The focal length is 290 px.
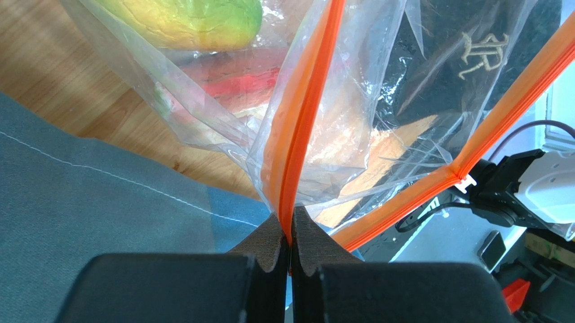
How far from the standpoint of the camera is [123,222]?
136 mm

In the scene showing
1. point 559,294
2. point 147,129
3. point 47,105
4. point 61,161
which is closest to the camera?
point 61,161

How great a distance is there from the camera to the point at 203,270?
0.032 metres

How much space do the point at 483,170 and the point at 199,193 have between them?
0.366 metres

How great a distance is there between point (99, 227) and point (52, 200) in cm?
2.1

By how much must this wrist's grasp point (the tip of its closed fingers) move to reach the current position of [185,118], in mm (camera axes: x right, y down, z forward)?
(-83, -55, 81)

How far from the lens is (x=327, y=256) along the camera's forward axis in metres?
0.079

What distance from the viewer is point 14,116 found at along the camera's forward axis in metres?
0.121

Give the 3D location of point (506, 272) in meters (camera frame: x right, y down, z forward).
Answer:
(1.918, 0.973, 2.576)

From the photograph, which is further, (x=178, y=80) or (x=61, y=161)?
(x=178, y=80)

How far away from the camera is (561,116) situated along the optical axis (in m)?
0.580

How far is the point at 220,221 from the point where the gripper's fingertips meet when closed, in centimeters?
6.6

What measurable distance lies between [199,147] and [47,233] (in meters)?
0.141

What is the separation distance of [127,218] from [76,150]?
41 millimetres

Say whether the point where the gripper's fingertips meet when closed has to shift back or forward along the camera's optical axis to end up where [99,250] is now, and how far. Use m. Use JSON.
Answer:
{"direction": "back", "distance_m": 0.027}

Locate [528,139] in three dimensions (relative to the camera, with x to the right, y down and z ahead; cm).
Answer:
(48.1, -5.1, 58.3)

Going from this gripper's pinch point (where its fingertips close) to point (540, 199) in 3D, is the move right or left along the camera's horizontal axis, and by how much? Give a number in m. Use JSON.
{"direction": "right", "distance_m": 0.257}

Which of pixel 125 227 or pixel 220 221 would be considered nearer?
pixel 125 227

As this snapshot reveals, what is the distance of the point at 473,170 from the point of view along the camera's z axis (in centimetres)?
39.1

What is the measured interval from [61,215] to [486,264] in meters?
0.842

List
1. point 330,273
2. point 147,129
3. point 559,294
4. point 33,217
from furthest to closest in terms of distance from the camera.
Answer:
1. point 559,294
2. point 147,129
3. point 33,217
4. point 330,273

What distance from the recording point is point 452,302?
0.030 meters

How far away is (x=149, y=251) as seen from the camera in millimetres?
141

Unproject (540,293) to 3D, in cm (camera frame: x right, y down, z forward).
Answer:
(203.6, 105.8, 235.8)

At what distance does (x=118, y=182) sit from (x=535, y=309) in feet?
10.756

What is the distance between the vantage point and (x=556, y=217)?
0.295 metres

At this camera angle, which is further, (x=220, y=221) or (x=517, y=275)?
(x=517, y=275)
